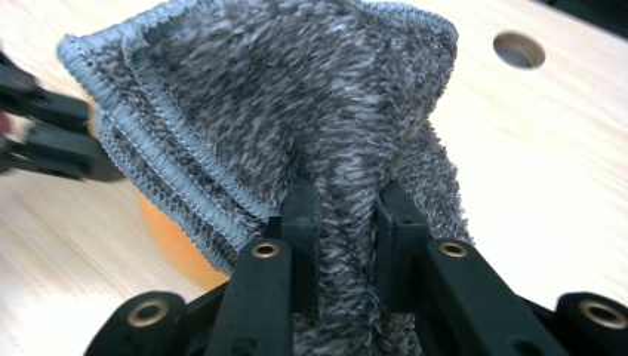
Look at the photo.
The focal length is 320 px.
What's the camera's distance to the spot at (x=402, y=144)?
In this image, the depth of the spot at (x=402, y=144) is roughly 9.9 cm.
How far does the spot at (x=373, y=28) lie from the point of view of this shot?
The z-distance from the camera to the spot at (x=373, y=28) is 9.2 cm.
Which is nearer to the camera, would you say: the spot at (x=612, y=218) or the grey knitted cloth located at (x=296, y=120)?
Of the spot at (x=612, y=218) and the grey knitted cloth located at (x=296, y=120), the shallower in depth is the grey knitted cloth located at (x=296, y=120).
I'd like to know how much farther the spot at (x=477, y=79) is than the spot at (x=120, y=190) from where the camera is.
The depth gap between the spot at (x=120, y=190) and the farther spot at (x=477, y=79) is 6.7 cm.
